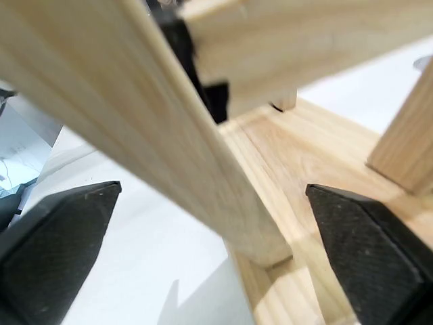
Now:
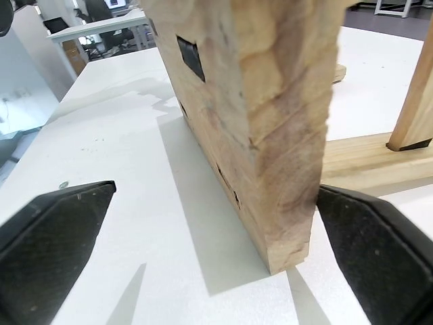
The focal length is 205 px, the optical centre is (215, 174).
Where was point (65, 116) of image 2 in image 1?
[57, 163]
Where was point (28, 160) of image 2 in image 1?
hidden
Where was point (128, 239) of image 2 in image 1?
[124, 259]
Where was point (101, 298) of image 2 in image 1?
[106, 312]
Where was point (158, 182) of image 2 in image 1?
[144, 204]
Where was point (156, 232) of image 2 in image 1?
[146, 248]
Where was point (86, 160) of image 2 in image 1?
hidden
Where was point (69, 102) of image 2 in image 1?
[59, 150]
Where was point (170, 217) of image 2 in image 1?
[157, 232]
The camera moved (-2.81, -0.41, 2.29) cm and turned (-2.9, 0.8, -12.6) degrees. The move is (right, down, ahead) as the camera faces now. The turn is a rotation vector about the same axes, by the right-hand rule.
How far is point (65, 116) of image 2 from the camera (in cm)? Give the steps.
Match in image 1: (57, 163)
Lens distortion: small
With the camera's turn undone = (57, 163) rotated by (2.9, -0.8, 12.6) degrees = (59, 117)
Shift in x = 59 - 65 = -6 px, too small to triangulate
Estimated depth ≈ 35.3 cm
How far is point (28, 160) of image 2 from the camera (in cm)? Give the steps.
Match in image 1: hidden, so can't triangulate
Estimated depth ≈ 26.1 cm
